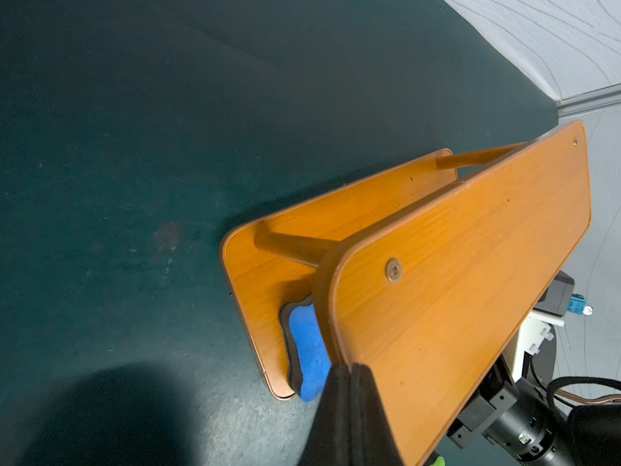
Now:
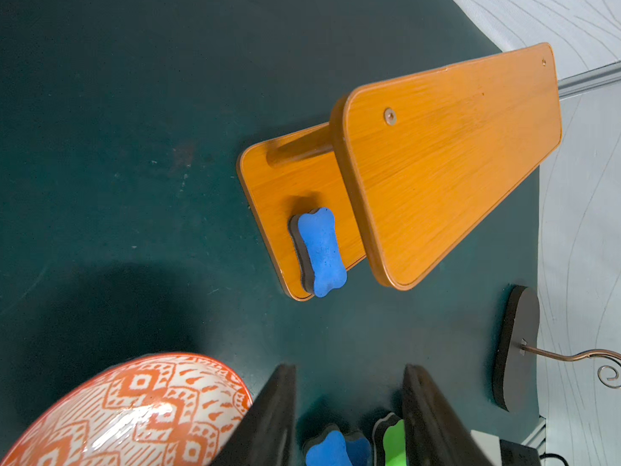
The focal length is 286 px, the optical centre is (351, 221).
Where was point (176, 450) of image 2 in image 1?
out of view
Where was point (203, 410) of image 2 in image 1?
out of view
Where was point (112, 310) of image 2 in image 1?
[85, 427]
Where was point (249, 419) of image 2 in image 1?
on the gripper
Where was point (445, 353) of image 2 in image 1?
hidden
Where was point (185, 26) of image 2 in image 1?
[167, 90]
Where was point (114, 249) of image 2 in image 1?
[87, 358]
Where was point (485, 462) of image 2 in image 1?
on the gripper
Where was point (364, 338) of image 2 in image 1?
hidden
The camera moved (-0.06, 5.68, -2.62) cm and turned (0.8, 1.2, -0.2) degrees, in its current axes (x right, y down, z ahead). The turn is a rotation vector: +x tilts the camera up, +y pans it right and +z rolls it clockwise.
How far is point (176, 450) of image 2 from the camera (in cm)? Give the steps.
In image 1: out of view, so can't triangulate
Depth by eye: about 18.8 cm
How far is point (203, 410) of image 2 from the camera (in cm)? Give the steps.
In image 1: out of view, so can't triangulate
Depth by eye: about 19.6 cm
